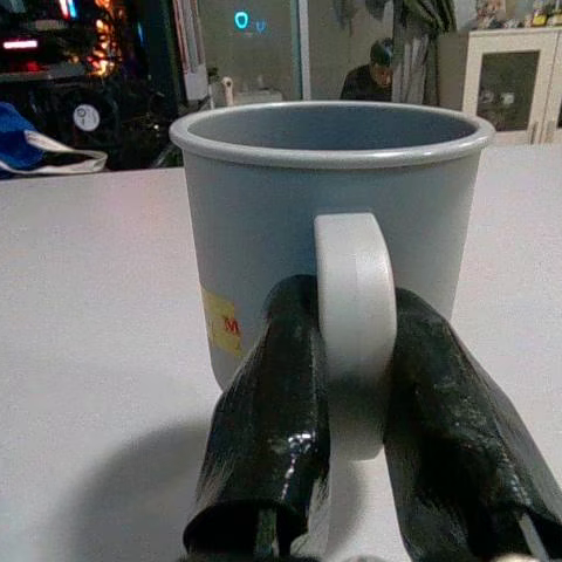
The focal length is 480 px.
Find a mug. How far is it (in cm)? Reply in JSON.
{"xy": [349, 193], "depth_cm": 9.5}
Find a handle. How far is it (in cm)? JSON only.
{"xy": [354, 268], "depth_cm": 7.5}
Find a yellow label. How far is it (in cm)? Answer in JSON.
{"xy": [224, 333], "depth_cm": 13.7}
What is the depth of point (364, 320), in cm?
7.2
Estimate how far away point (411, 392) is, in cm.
6.4
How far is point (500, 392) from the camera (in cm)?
6.6
